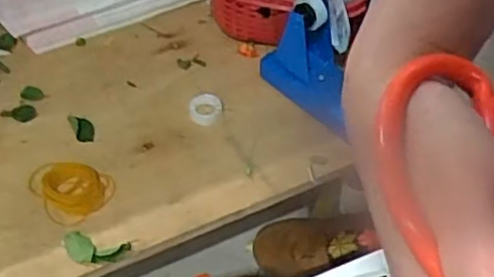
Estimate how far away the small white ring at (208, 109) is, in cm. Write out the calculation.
Edges: (188, 109), (223, 109)
Actual span ≈ 4.0 cm
Span in pixels = 223 − 188 = 35 px
Focal length ≈ 650 px
Depth = focal length × actual span / span in pixels = 650 × 4.0 / 35 = 74.3 cm
